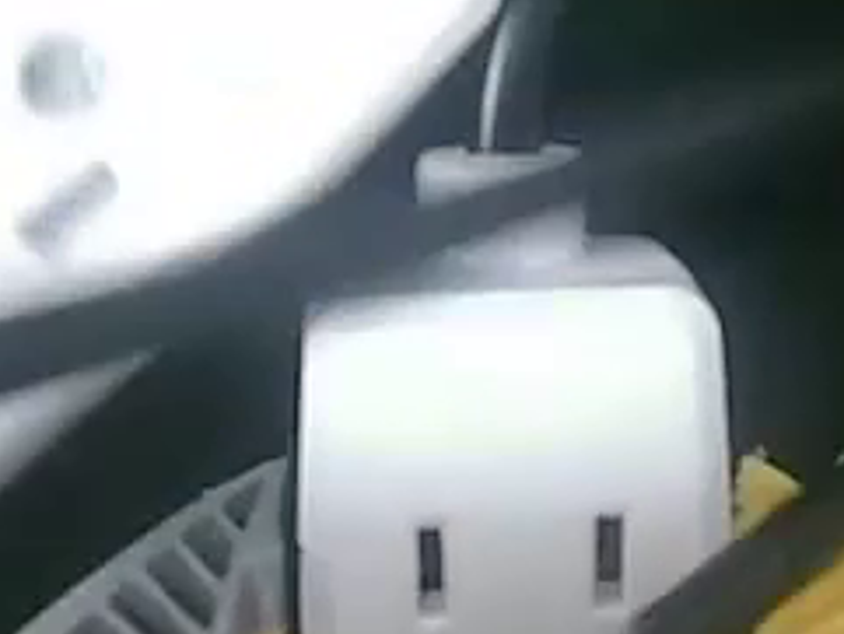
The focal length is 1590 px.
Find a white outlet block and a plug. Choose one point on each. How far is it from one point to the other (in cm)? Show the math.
White outlet block: pixel (127, 1), depth ≈ 11.7 cm
Plug: pixel (509, 411), depth ≈ 11.9 cm
Difference across the image ≈ 4.1 cm
Depth difference = 11.9 - 11.7 = 0.2 cm
Distance = √(difference across the image² + depth difference²) = √(4.1² + 0.2²) = 4.1 cm
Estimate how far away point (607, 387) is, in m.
0.119
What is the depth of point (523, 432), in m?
0.119
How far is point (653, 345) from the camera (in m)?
0.119
